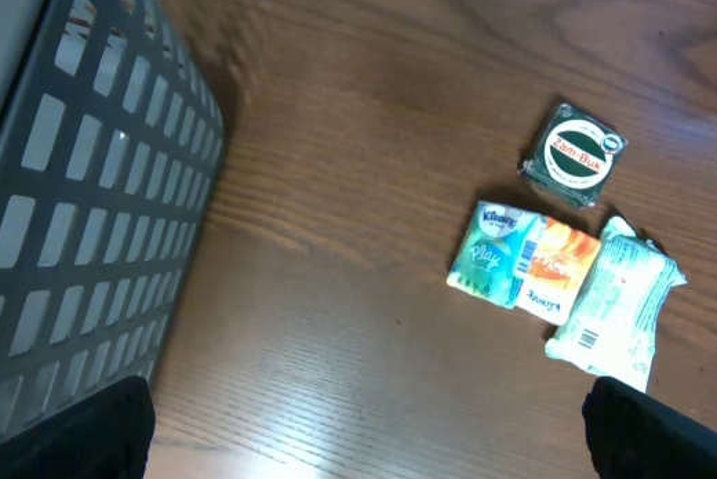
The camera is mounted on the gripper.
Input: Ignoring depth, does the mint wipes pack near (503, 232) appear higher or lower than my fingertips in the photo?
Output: higher
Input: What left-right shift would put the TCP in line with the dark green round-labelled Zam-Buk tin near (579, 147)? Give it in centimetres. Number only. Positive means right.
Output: +17.3
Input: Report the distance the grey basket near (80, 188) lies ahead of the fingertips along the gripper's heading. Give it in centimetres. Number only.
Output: 10.8
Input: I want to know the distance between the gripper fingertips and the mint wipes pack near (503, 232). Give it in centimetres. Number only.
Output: 27.2
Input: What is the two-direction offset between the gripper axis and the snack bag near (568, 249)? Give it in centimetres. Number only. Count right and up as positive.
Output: (+16.0, -8.5)
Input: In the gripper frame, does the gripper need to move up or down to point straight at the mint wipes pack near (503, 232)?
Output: down
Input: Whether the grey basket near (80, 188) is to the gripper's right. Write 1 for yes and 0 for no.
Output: 0
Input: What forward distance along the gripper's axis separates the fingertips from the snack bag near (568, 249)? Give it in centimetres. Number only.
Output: 24.4
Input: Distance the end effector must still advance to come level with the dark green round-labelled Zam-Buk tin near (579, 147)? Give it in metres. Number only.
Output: 0.287
